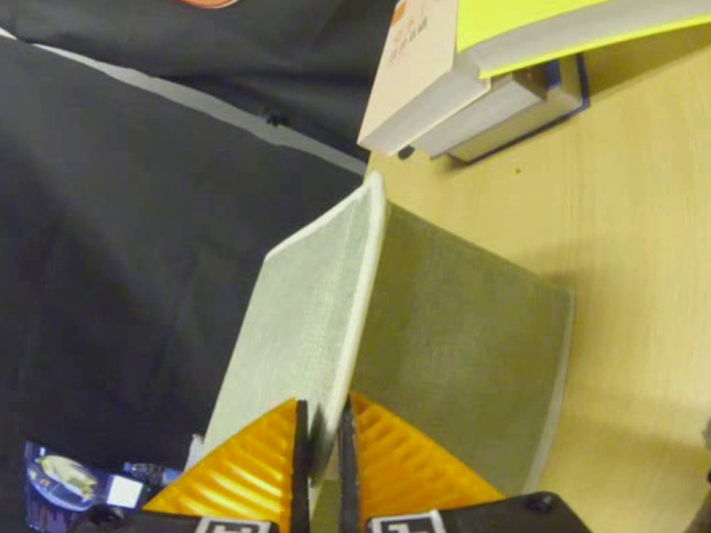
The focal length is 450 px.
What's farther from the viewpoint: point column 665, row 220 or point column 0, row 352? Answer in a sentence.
From the camera's viewpoint, the farther of point column 665, row 220 and point column 0, row 352 is point column 0, row 352.
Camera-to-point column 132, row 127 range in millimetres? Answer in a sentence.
From where the picture was taken, point column 132, row 127 is about 915 mm away.
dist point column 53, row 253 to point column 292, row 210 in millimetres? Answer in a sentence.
The distance from point column 53, row 253 to point column 292, row 210 is 617 mm.
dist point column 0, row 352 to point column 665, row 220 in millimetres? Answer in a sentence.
Measured point to point, point column 0, row 352 and point column 665, row 220 are 1319 mm apart.
